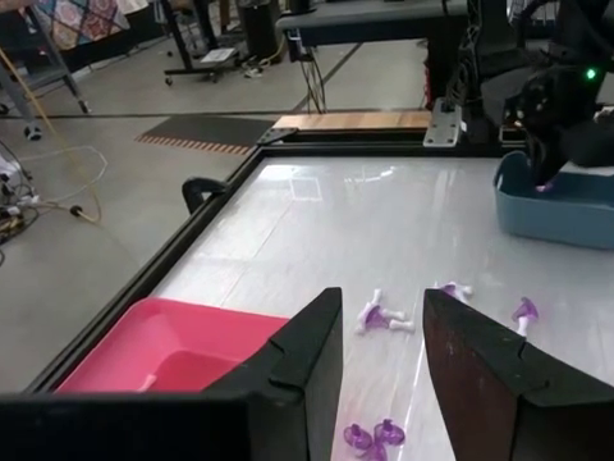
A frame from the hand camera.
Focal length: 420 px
Input: Depth estimate for point <206, 50>, please. (in m)
Output: 4.74 m
Input: How far from the camera would you say point <174, 177> is, in m?
Output: 2.75 m
Input: Estimate the distance between the camera and point <421, 418>. (in m)
Output: 0.32 m
Input: Measure point <206, 50> to point <421, 418>, straight line. (in m)
Output: 5.07 m
Input: At what distance from the camera does point <18, 284> appear, in m?
Output: 2.18 m
Input: Estimate depth: point <188, 114>. (in m)
Output: 3.63 m
Input: how far is it point <409, 392> to point <207, 300>
(in m)
Output: 0.25 m
